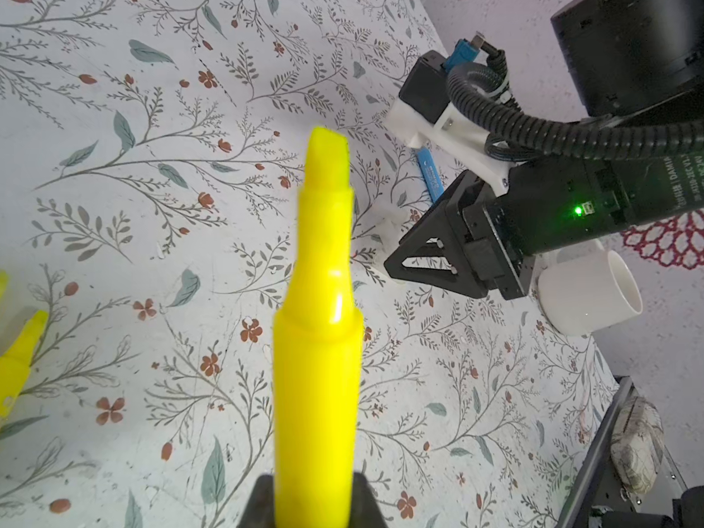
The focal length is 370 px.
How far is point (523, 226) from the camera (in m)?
0.233
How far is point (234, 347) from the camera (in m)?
0.233
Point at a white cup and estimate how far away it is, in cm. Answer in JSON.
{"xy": [589, 292], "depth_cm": 46.7}
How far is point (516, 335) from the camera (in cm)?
43.0
